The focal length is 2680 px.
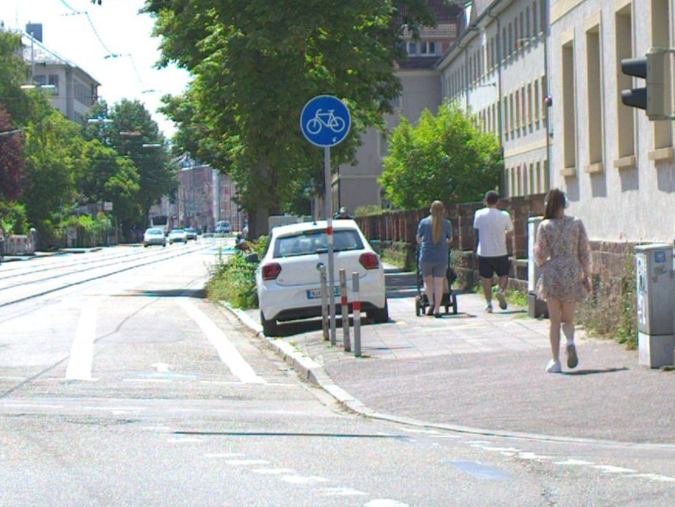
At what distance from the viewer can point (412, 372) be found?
26686 millimetres

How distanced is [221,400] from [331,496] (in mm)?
8778

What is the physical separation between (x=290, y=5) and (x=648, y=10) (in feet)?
76.9

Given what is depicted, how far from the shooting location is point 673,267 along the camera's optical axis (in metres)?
23.8

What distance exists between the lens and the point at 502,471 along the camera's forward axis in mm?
16348

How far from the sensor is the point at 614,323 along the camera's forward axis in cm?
2979

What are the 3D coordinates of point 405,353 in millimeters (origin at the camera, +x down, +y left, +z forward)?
(1066, -729, 28815)

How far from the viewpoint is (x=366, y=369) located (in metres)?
27.2

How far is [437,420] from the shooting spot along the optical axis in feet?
69.8

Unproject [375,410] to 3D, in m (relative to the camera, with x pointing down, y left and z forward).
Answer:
(1.33, -0.32, 22.92)

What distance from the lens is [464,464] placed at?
55.9 ft

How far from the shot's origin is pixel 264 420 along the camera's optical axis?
21.1 meters

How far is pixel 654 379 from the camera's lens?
75.3ft

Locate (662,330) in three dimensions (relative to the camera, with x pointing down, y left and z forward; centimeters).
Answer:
(75, -322, 2660)

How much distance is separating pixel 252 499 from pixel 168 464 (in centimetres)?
245
